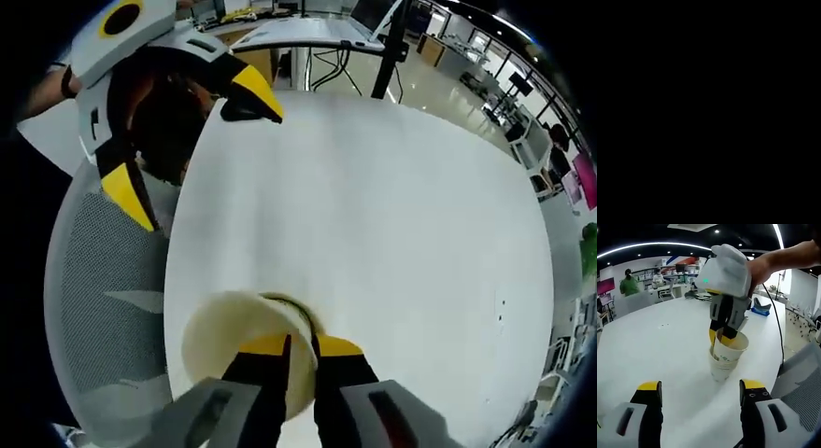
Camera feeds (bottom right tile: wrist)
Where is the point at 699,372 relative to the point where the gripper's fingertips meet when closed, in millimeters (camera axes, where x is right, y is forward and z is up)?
(-13, 173, -65)

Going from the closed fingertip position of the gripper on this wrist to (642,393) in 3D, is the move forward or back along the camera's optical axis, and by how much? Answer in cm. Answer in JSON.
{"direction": "back", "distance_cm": 5.6}

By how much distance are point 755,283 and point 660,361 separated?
0.37 meters

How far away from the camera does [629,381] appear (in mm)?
227

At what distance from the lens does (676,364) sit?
318mm

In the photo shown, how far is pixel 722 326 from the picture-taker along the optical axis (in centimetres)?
21.9

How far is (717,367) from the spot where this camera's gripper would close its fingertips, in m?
0.10

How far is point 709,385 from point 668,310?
2.334 feet

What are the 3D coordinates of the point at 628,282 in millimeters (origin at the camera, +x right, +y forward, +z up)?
(-1692, 1365, 1189)

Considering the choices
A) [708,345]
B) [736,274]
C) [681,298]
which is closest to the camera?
[736,274]

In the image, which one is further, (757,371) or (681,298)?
(681,298)

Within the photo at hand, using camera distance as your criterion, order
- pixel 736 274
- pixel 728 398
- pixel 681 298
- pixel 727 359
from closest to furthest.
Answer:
pixel 736 274
pixel 727 359
pixel 728 398
pixel 681 298

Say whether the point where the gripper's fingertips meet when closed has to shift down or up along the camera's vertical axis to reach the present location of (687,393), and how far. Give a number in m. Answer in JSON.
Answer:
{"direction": "down", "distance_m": 0.108}

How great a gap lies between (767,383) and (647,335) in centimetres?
57.4

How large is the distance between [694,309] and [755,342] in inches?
21.27

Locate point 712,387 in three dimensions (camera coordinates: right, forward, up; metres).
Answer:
(0.011, 0.256, -0.145)

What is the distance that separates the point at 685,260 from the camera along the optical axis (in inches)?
170.26

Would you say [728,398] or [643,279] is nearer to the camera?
[728,398]

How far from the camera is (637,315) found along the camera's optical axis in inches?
28.09

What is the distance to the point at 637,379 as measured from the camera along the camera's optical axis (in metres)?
0.24

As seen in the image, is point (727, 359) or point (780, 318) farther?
point (780, 318)

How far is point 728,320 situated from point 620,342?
1.866 ft

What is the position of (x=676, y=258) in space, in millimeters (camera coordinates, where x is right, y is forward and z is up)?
(-1630, 4001, 4273)

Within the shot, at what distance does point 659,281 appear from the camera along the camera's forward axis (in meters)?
3.09

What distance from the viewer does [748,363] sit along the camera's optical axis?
331mm

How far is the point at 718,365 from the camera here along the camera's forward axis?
216 mm

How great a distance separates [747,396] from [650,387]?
96 mm
